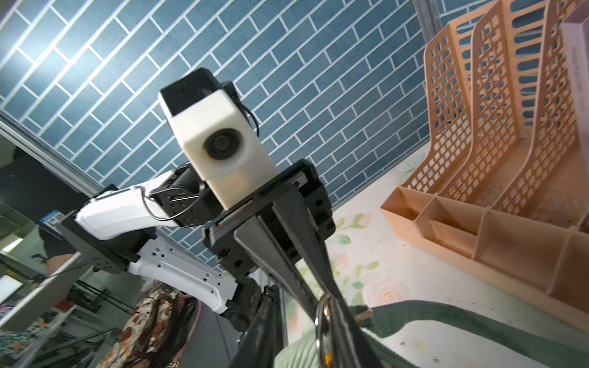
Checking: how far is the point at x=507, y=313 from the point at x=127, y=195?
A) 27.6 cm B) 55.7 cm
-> B) 55.7 cm
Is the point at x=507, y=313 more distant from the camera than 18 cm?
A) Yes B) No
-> A) Yes
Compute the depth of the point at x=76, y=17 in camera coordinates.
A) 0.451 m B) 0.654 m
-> A) 0.451 m
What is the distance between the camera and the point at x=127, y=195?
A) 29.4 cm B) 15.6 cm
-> A) 29.4 cm
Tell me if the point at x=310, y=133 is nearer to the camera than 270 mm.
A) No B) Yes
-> A) No
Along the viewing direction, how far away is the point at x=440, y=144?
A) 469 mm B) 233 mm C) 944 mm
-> A) 469 mm
